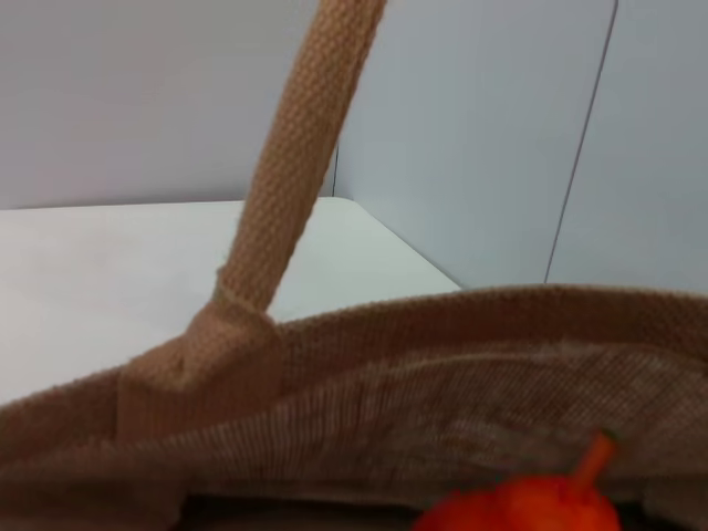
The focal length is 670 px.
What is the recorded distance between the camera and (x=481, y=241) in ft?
1.978

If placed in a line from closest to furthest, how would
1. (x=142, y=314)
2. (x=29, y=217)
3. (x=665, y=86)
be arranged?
(x=665, y=86) < (x=142, y=314) < (x=29, y=217)

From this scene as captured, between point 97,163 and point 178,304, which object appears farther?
point 97,163

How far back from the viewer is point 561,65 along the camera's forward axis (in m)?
0.487

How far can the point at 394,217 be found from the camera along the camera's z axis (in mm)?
748

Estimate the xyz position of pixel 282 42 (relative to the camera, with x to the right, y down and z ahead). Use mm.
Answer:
(-86, -246, 739)

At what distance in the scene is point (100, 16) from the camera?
641 mm

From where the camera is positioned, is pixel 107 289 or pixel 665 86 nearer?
pixel 665 86

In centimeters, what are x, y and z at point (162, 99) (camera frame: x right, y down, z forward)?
(-20.7, -17.5, 70.1)

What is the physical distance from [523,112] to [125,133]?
407 millimetres

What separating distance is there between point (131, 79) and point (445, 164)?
327 mm

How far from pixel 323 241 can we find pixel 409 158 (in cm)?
12.6

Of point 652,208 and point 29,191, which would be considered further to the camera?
point 29,191

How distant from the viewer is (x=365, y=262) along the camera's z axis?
65.8 cm

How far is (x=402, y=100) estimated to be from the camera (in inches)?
27.75

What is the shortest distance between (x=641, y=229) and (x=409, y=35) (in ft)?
1.118

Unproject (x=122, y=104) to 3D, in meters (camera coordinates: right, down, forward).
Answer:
(-0.243, -0.165, 0.685)

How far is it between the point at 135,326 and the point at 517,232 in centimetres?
31.0

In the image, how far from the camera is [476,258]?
61.5 centimetres

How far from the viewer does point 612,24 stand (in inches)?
17.35

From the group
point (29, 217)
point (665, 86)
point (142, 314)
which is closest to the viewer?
point (665, 86)

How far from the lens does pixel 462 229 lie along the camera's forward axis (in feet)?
2.057

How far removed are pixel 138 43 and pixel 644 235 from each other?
0.505 metres
